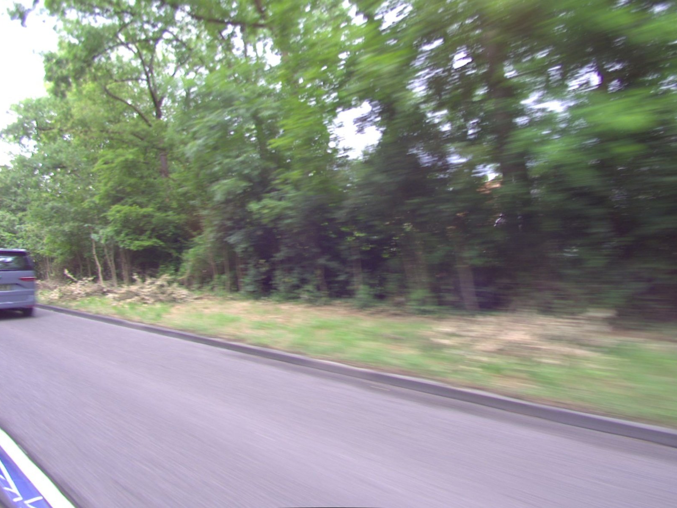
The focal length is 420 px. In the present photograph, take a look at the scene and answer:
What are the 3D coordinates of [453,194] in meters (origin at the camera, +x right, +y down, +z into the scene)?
(1.97, -0.98, 7.27)

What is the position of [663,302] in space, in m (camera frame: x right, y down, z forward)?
(4.67, 0.67, 6.12)

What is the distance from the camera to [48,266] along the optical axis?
34.3 feet

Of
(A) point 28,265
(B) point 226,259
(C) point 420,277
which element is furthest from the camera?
(B) point 226,259

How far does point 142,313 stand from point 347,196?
18.5 ft

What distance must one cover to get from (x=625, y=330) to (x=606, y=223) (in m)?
1.75

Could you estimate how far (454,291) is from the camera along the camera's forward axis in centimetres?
915

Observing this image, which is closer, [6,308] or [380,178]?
[380,178]

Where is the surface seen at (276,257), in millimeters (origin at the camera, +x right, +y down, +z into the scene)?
(-1900, 102, 12957)

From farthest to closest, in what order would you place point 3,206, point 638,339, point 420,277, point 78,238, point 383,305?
point 3,206, point 78,238, point 383,305, point 420,277, point 638,339

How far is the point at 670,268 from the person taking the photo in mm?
5785

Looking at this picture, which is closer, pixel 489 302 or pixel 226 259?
pixel 489 302

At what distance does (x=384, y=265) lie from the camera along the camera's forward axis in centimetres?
1066

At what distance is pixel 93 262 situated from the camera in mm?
19366

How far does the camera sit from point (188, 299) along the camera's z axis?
41.1 ft

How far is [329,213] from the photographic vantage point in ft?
35.0

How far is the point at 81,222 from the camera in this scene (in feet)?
62.3

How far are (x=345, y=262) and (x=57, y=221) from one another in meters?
14.6

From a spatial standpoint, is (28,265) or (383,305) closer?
(383,305)

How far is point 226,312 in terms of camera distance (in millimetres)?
10397

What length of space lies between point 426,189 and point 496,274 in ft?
6.81

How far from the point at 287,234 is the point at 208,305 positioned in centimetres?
308

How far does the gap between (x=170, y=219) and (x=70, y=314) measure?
20.6 feet
